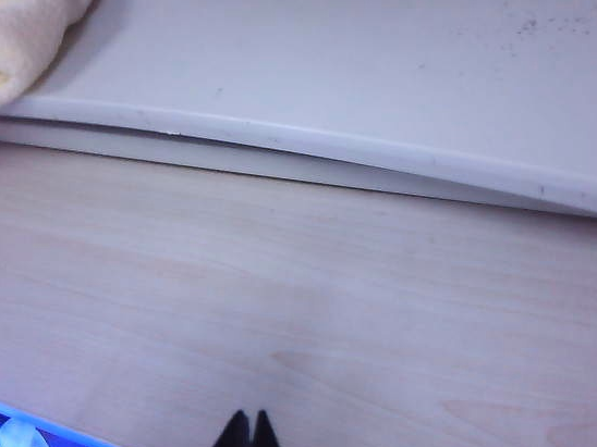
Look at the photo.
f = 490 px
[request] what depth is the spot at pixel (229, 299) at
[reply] Estimated at 26 cm.
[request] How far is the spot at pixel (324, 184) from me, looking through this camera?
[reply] The camera is 30 cm from the spot at pixel (324, 184).
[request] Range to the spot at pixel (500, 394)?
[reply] Close to 20 cm.
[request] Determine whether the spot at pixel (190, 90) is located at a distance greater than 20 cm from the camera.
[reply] yes
